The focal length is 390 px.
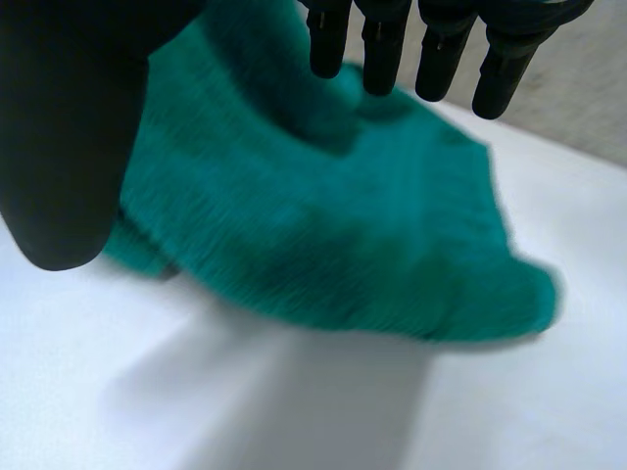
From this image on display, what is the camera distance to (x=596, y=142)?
1.840ft

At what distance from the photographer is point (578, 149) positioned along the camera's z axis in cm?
57.6

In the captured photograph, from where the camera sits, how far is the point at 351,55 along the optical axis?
27.54 inches

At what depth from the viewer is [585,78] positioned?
53.8 cm

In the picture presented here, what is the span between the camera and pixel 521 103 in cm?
59.1

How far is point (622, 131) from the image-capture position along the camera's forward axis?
0.540 m

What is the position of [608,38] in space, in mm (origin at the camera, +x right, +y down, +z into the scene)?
(396, -257, 508)

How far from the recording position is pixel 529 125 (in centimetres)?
59.8

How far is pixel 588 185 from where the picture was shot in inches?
17.90

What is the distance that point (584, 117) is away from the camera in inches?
21.91

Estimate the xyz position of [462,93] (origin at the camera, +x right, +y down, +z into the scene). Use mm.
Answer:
(250, -227, 629)
